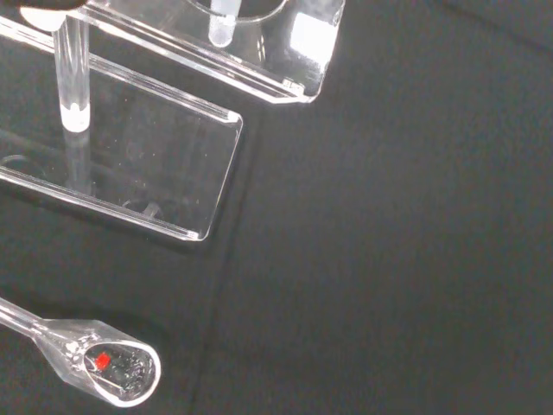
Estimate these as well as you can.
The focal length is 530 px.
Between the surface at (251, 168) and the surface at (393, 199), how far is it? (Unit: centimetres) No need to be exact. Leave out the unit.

12

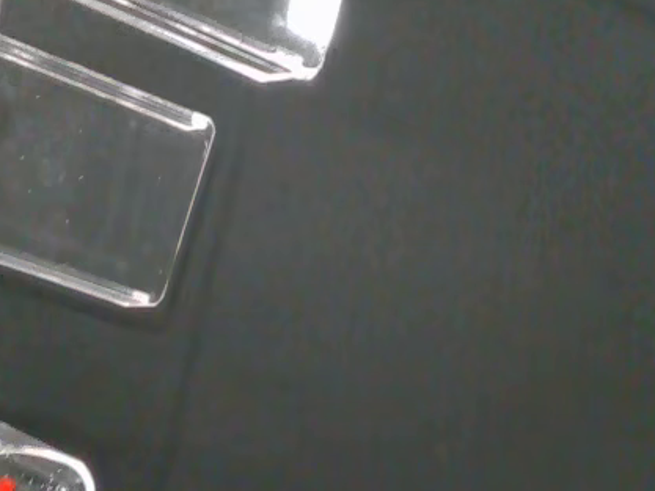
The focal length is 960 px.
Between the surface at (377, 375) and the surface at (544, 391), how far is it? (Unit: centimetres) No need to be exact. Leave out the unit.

9

